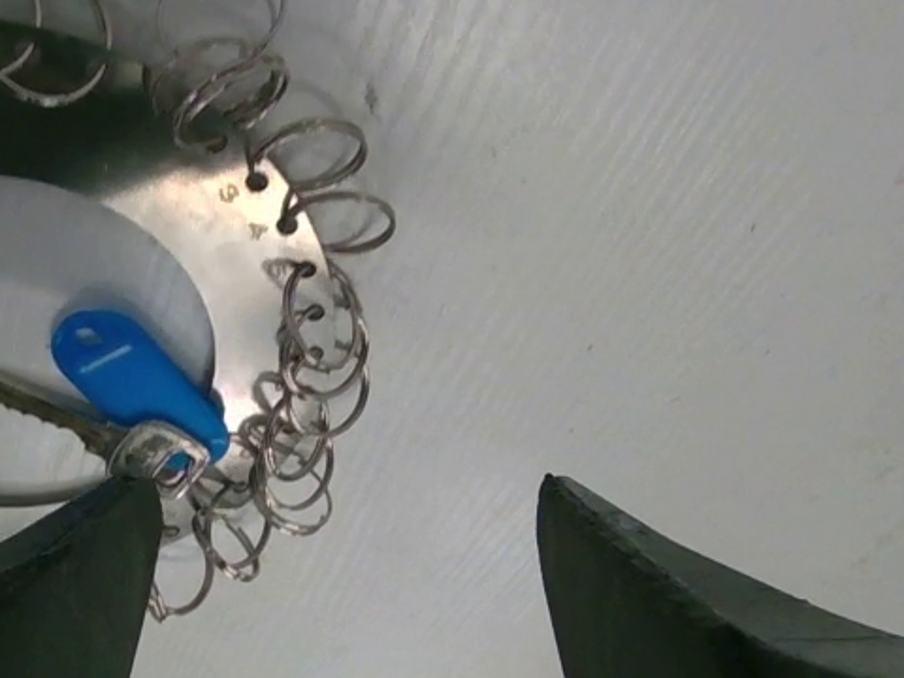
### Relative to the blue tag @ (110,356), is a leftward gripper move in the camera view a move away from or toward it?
toward

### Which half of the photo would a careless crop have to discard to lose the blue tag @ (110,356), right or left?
left

